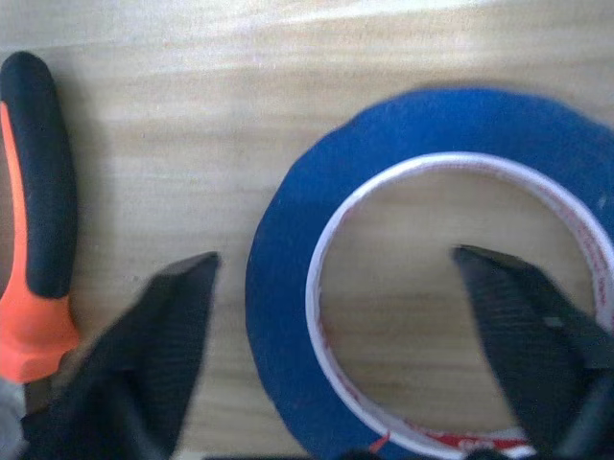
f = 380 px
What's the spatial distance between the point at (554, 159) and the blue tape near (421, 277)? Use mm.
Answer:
about 47mm
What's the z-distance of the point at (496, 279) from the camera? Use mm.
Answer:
about 84mm
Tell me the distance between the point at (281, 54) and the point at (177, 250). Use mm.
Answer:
about 73mm
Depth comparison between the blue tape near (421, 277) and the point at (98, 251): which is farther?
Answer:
the point at (98, 251)
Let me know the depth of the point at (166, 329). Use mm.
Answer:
about 71mm
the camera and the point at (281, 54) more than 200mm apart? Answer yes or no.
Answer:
no
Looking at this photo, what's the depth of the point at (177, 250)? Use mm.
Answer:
about 128mm
